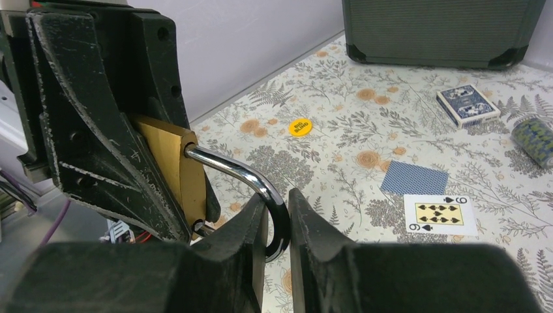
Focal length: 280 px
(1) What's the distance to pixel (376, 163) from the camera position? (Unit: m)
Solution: The camera is 0.485 m from pixel (376, 163).
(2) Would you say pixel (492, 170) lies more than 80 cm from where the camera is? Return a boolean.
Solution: false
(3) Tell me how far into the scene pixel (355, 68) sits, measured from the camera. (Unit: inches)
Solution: Roughly 26.8 in from the viewpoint.
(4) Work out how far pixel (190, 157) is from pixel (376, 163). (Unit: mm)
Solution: I get 406 mm.
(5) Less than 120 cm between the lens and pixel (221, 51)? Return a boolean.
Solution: true
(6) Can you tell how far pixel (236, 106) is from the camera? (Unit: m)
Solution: I'd say 0.710 m.
